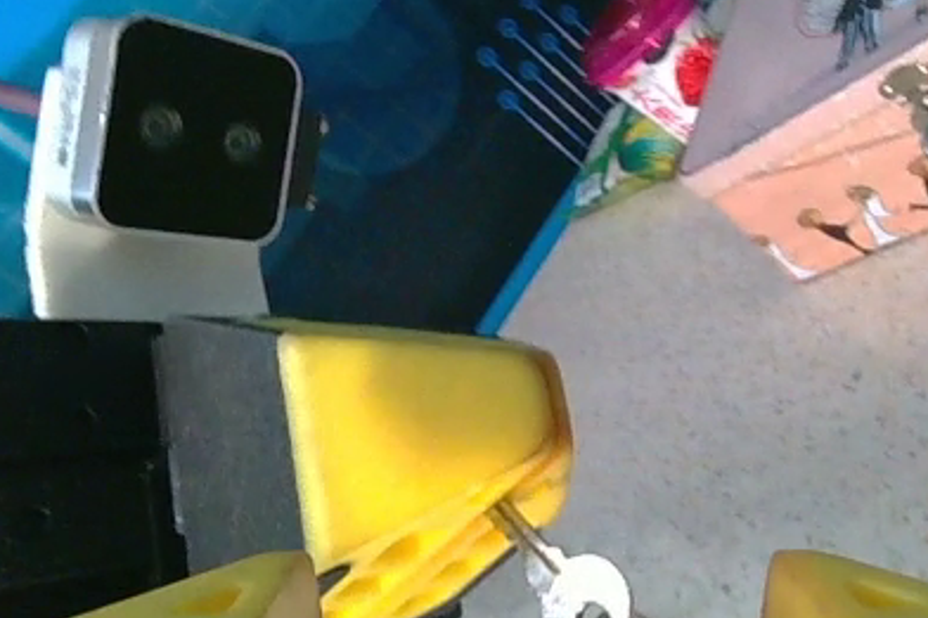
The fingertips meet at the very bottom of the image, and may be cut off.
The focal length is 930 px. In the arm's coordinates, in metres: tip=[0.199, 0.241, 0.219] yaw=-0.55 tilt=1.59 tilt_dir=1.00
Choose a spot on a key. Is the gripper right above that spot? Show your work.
Key: at (581, 586)
Where the gripper would land: below the picture
Error right in the picture ≈ -0.013 m
Error up in the picture ≈ 0.026 m
Picture right, in the arm's axes = (cos(yaw), sin(yaw)) = (cos(-0.55), sin(-0.55)) = (0.853, -0.523)
Picture up, in the arm's axes = (-sin(yaw), cos(yaw)) = (0.523, 0.853)
Move = error right * picture right + error up * picture up = -0.013 * (0.853, -0.523) + 0.026 * (0.523, 0.853) = (0.003, 0.029) m
Goal = tip + move = (0.199, 0.241) + (0.003, 0.029) = (0.202, 0.270) m
Length of the move = sqrt(0.003^2 + 0.029^2) = 0.029 m
Lined up (within 0.02 m)? 0.029 >= 0.02, so no
